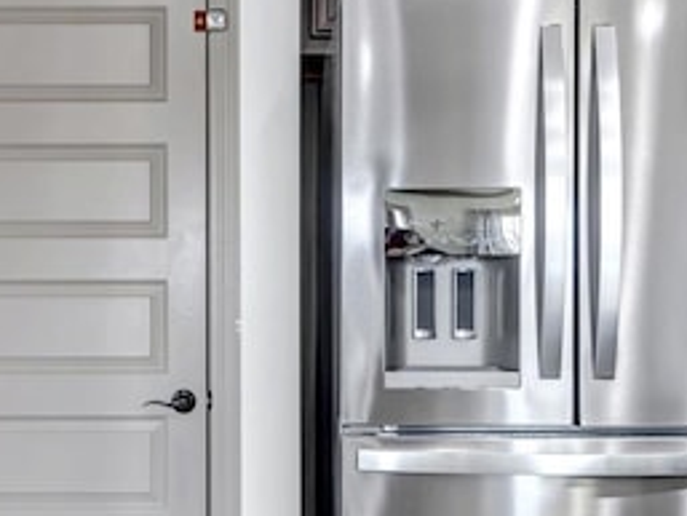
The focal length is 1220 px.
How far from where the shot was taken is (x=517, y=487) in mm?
2354

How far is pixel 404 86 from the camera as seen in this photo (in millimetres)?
2371

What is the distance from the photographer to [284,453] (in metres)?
2.46

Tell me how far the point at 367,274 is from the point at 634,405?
568mm

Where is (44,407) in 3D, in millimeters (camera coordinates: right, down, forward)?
(-813, 406, 3241)

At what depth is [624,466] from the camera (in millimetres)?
2341

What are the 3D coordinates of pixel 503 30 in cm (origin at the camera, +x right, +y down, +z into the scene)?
(30, -43, 239)

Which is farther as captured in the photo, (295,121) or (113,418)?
(113,418)

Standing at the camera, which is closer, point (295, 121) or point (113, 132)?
point (295, 121)

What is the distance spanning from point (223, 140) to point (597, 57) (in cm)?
122

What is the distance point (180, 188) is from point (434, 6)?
1135 mm

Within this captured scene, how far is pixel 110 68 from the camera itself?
10.8 ft

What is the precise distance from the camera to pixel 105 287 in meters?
3.27

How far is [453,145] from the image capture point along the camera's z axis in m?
2.37

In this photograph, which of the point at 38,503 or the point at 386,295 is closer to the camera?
the point at 386,295

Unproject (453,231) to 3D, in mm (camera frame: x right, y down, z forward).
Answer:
(207, -49, 2381)

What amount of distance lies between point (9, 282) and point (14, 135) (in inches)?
15.7

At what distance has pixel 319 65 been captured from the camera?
3.01 metres

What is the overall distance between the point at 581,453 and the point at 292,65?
0.96 meters

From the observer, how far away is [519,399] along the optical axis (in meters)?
2.36

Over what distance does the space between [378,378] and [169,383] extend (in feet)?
3.48
